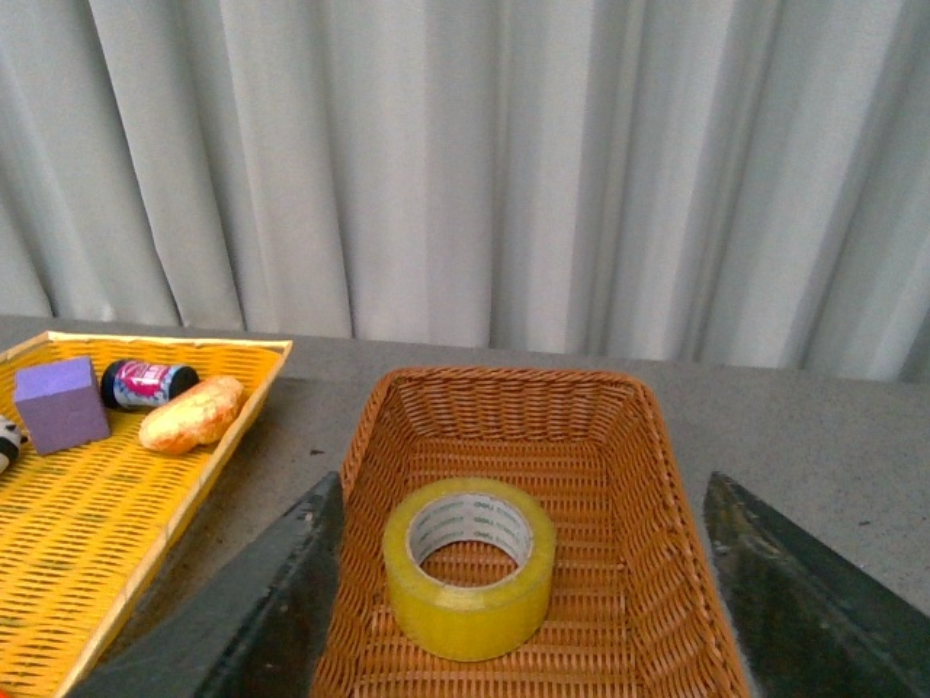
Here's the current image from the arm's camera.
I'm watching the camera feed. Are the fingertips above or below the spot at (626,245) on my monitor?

below

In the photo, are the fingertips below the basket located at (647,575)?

no

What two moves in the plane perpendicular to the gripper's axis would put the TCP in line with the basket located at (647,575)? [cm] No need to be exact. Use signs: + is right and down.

[11, 25]

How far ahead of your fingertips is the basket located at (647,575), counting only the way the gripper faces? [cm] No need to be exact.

18

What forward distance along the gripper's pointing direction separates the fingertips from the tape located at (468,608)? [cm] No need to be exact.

14

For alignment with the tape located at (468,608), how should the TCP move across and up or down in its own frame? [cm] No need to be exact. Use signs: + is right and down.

[-1, 22]

